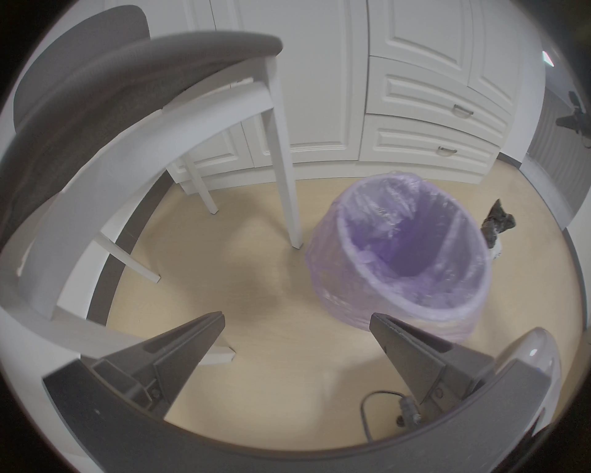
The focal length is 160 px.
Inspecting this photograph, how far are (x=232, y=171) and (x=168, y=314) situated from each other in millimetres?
564

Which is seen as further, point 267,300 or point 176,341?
point 267,300

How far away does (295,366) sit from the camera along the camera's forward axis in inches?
11.08

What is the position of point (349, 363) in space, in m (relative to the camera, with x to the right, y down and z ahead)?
(0.114, 0.265, 0.272)

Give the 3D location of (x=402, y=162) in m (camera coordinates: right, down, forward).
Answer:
(0.435, -0.306, 0.535)

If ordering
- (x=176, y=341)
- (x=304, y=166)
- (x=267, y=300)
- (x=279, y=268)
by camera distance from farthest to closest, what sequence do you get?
1. (x=304, y=166)
2. (x=279, y=268)
3. (x=267, y=300)
4. (x=176, y=341)

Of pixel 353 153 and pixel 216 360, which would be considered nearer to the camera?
pixel 216 360

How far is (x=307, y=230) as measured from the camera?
48.8 cm

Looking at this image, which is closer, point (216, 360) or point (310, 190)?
point (216, 360)

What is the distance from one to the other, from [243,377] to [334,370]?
200mm

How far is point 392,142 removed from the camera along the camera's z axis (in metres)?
0.475

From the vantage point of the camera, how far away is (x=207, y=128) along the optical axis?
112 millimetres

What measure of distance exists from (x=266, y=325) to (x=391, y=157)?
70.8 centimetres

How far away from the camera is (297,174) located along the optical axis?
0.622 m

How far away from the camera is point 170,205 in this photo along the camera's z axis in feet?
2.195

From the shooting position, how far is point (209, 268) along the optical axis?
1.453ft

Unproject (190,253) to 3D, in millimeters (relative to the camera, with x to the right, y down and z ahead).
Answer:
(-357, 55, 484)

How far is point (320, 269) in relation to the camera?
0.204m

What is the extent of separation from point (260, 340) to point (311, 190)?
0.521m

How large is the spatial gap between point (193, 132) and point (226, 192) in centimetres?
60.3

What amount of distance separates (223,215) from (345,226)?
514 mm

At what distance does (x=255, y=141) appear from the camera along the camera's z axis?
49.6cm

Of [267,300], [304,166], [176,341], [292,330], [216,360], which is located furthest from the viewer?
[304,166]
